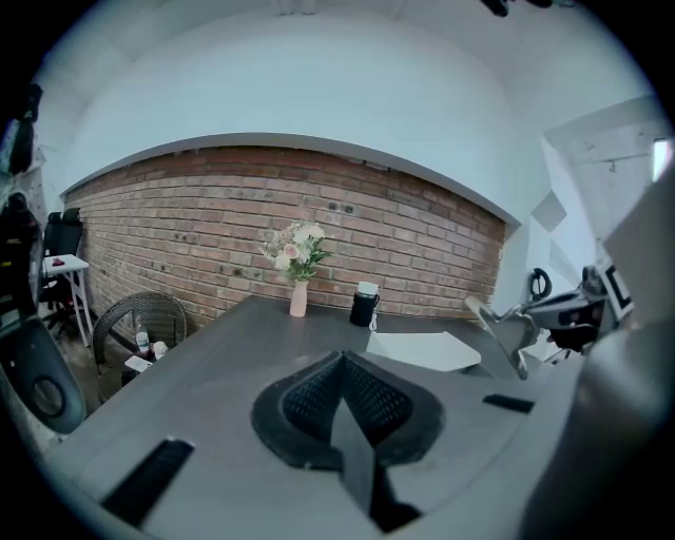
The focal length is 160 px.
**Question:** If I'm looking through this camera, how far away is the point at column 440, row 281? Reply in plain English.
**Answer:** About 760 millimetres.

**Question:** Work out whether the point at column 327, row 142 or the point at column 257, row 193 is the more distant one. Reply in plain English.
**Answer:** The more distant is the point at column 257, row 193.

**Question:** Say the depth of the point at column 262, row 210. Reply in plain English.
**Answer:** Depth: 632 millimetres.

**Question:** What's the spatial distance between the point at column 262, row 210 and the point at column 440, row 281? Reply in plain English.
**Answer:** roughly 940 millimetres

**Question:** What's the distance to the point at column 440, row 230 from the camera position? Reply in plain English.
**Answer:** I'd say 724 millimetres.

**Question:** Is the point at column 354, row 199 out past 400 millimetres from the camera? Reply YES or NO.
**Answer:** YES.

